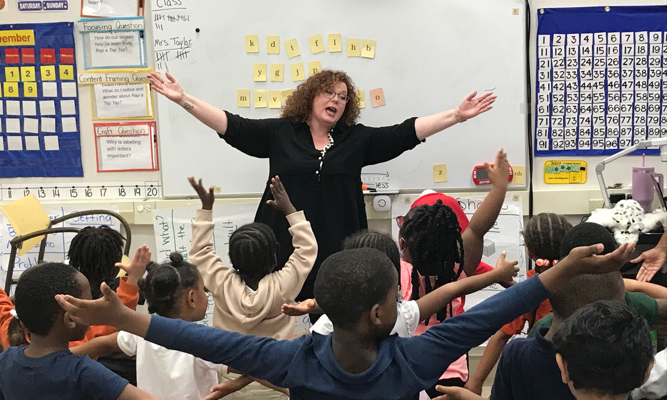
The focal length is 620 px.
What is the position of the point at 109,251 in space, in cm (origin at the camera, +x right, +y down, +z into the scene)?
(-77, 18, 213)

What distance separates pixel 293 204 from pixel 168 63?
1.23m

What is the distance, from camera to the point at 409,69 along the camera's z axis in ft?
11.0

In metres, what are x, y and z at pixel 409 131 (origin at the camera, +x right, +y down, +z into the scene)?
(0.33, -0.30, 2.74)

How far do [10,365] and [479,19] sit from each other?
2.76 meters

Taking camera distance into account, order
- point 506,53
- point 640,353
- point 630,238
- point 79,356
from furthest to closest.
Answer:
point 506,53, point 630,238, point 79,356, point 640,353

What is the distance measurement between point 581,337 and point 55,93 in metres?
3.19

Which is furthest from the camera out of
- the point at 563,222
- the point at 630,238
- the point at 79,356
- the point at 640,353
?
the point at 630,238

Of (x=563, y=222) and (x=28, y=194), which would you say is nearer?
(x=563, y=222)

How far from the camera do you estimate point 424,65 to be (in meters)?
3.34

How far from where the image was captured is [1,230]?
3510 millimetres

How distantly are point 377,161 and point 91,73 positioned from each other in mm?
1703

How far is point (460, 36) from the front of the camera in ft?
10.9

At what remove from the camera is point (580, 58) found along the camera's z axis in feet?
10.9

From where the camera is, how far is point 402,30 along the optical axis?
332 cm

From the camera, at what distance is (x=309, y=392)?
1.21 metres

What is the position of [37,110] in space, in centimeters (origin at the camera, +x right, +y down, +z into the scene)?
(-165, -50, 347)

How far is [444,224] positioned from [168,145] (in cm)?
202

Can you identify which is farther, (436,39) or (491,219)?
(436,39)

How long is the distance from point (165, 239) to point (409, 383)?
255 cm

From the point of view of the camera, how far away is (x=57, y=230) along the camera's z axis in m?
3.07

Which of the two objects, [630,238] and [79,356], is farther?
[630,238]

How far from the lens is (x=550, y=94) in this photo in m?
3.36
